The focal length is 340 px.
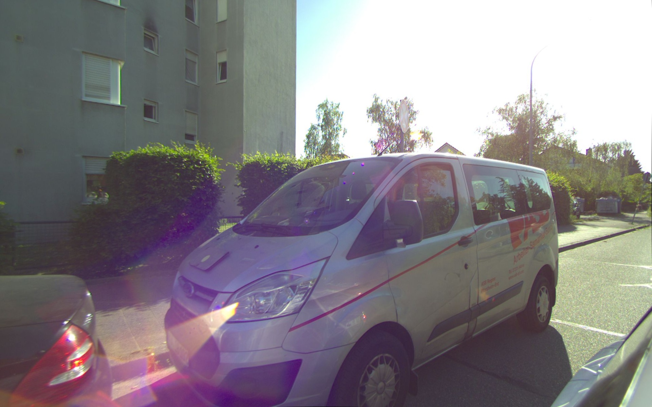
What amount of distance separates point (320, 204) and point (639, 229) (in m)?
21.6

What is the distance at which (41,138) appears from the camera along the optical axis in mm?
8627

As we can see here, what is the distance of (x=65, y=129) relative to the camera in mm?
8913

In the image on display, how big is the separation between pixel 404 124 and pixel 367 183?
143 inches

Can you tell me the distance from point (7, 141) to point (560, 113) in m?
43.9

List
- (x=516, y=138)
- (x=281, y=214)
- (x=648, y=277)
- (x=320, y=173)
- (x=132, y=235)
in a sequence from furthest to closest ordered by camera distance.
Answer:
(x=516, y=138) > (x=648, y=277) > (x=132, y=235) > (x=320, y=173) > (x=281, y=214)

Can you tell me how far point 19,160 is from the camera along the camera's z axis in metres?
8.37

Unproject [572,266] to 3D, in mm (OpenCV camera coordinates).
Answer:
(5648, 1463, 7606)

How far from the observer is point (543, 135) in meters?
35.4

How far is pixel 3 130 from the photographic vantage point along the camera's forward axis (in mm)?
8186

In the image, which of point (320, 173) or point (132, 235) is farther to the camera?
point (132, 235)

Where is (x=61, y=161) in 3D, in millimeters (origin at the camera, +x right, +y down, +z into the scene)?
(-6845, -965, 8881)

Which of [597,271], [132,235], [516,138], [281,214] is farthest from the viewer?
[516,138]

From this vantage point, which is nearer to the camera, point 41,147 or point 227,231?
point 227,231

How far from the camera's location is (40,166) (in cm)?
863

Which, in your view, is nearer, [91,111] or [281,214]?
[281,214]

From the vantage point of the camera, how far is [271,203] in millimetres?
3561

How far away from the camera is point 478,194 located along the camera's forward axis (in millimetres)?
2997

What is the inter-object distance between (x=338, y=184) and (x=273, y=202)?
1.12 m

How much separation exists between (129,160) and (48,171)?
12.0 feet

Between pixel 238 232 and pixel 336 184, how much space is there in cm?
182

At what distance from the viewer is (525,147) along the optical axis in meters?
37.7

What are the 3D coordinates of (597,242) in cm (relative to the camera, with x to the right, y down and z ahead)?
(976, 147, 1192)
